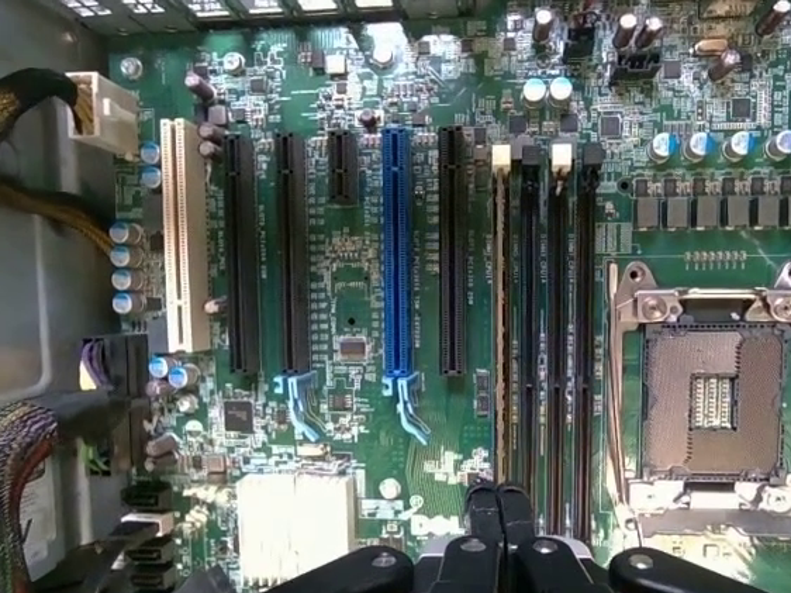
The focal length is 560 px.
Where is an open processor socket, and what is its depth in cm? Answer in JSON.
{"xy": [715, 388], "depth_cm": 20.4}
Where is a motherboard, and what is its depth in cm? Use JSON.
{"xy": [353, 282], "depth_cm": 21.4}
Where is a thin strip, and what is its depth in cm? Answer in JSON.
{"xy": [501, 309], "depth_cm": 20.7}
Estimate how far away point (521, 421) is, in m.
0.210
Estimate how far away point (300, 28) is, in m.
0.209
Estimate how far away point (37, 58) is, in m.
0.195
